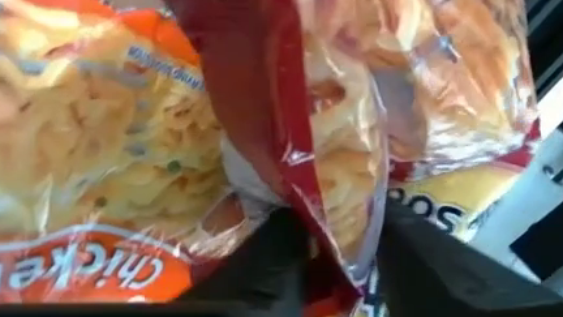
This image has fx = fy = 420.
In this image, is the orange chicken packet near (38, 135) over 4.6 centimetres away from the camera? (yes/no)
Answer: yes
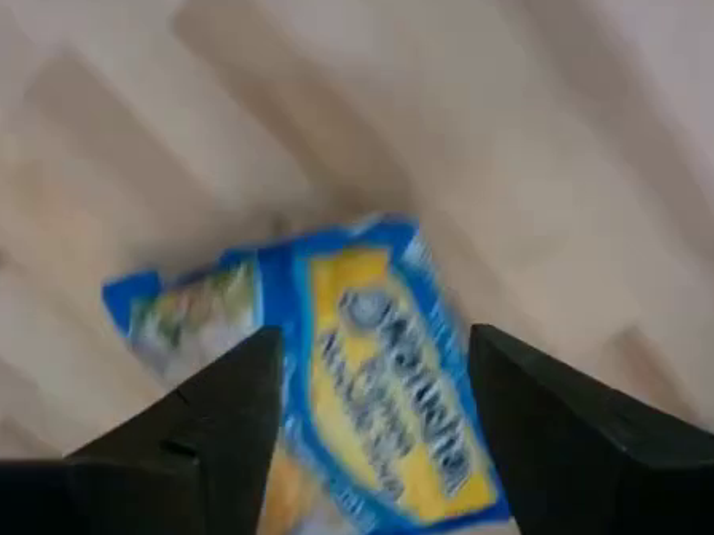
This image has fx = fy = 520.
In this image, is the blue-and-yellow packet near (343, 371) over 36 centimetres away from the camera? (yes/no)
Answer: no
